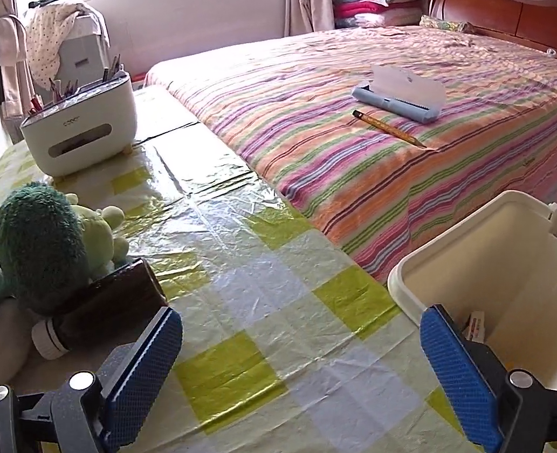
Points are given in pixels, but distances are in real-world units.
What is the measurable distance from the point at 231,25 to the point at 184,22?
0.41 m

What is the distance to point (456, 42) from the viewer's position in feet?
3.98

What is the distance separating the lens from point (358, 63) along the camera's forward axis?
31.23 inches

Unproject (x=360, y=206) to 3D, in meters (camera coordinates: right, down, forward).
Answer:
(0.087, -0.021, 0.344)

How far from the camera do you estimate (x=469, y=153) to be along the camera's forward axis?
1.351 ft

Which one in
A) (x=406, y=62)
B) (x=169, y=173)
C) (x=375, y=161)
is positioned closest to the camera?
(x=375, y=161)

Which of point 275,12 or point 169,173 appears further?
point 275,12

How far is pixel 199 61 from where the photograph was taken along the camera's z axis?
1131 mm

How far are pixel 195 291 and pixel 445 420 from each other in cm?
19.9

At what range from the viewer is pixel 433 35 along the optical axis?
1.44 meters

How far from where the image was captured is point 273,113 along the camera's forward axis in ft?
1.75

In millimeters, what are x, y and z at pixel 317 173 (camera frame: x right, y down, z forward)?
(46, -63, 389)

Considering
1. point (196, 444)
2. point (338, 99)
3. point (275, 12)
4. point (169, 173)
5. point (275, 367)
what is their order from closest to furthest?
point (196, 444), point (275, 367), point (169, 173), point (338, 99), point (275, 12)

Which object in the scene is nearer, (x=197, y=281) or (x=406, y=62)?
(x=197, y=281)

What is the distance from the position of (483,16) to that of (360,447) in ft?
8.06

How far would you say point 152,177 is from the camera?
1.385 feet

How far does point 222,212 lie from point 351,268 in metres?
0.15

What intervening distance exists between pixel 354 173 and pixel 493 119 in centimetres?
32.1

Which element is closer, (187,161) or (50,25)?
(187,161)

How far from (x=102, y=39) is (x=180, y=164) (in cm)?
190.4

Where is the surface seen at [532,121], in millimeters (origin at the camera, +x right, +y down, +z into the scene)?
(509, -214, 503)

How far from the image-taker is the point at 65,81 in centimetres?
158.7

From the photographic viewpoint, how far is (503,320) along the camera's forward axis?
339 millimetres
